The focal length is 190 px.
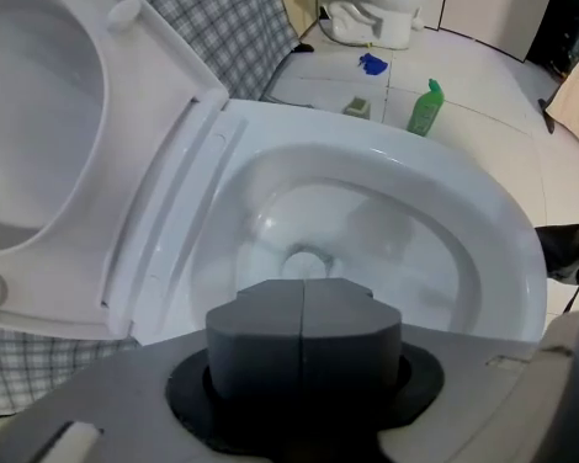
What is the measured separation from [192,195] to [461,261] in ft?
1.191

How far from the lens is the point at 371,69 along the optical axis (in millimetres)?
653

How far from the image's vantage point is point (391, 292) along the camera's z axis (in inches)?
12.13

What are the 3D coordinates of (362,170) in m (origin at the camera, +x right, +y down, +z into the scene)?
(0.084, -0.069, 0.196)

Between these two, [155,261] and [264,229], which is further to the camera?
[264,229]

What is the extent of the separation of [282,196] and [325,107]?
1.966 feet

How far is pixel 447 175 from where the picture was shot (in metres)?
0.142

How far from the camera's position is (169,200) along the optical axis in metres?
0.193

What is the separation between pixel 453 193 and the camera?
14.0cm

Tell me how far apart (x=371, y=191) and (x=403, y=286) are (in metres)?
0.178

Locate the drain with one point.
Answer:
(303,262)

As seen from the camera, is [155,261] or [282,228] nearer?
[155,261]

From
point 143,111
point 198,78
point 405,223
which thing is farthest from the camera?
point 405,223

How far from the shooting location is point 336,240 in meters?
0.360

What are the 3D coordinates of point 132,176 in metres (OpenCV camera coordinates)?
(-0.172, -0.056, 0.163)

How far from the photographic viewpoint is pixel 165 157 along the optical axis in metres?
0.191

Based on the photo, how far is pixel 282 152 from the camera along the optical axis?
0.667ft

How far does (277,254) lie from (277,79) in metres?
0.922
